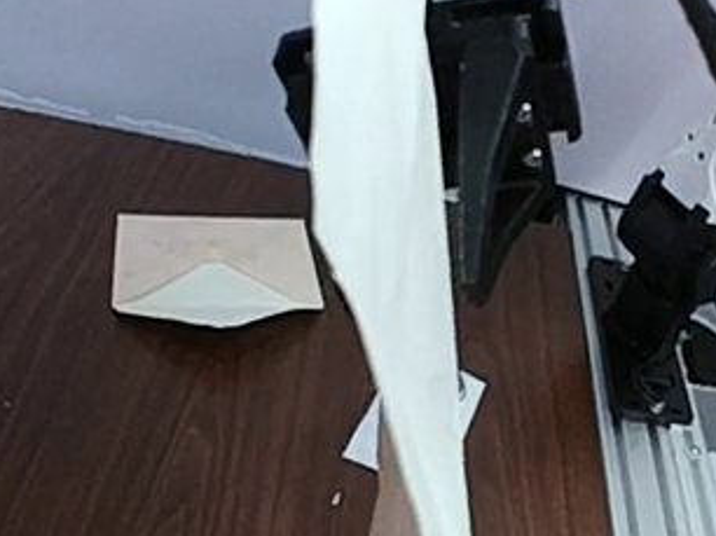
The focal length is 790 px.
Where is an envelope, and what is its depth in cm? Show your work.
Pixel: (216, 272)
Edges: (116, 268), (317, 275)
Span in pixels = sqrt((317 - 116)**2 + (275 - 268)**2) = 201 px
Real span ~ 16.1 cm
Depth = focal length * real span / span in pixels = 790 * 16.1 / 201 = 63.3 cm
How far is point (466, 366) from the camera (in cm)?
58.9
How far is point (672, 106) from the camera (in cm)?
77.0
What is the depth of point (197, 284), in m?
0.579
